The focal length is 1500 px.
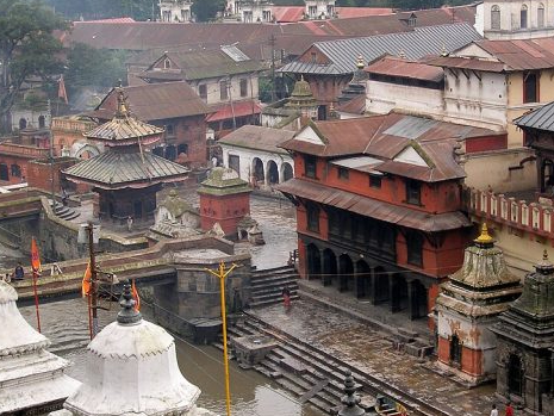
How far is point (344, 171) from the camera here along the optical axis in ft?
161

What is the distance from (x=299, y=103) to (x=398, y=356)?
28300 millimetres

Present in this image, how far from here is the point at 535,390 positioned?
38.3 meters

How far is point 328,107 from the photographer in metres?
73.7

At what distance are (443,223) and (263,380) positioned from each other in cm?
720

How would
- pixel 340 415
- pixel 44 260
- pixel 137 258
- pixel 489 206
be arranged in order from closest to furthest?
pixel 340 415 < pixel 489 206 < pixel 137 258 < pixel 44 260

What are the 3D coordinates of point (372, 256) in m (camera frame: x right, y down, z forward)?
(3.04, 1.56, 47.73)

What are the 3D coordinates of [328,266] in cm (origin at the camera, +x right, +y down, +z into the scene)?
(174, 198, 5094)

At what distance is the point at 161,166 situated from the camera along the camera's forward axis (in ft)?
198

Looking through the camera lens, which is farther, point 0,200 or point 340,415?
point 0,200

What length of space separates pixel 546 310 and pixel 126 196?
25.7m

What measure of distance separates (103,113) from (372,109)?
19.6 meters

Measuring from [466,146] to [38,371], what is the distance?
24.9 m

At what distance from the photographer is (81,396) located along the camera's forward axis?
68.8ft

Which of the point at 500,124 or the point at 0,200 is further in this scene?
the point at 0,200

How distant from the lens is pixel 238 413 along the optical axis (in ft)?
139

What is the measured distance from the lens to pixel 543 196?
4367 centimetres

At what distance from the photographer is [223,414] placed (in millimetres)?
42459

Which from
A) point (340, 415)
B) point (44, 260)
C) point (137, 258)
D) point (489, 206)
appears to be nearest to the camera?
point (340, 415)

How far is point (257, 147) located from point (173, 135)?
27.7ft

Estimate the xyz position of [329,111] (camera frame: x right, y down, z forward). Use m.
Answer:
(2.55, -4.70, 72.95)

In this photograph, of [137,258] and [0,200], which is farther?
[0,200]

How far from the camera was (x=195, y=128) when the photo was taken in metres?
75.2
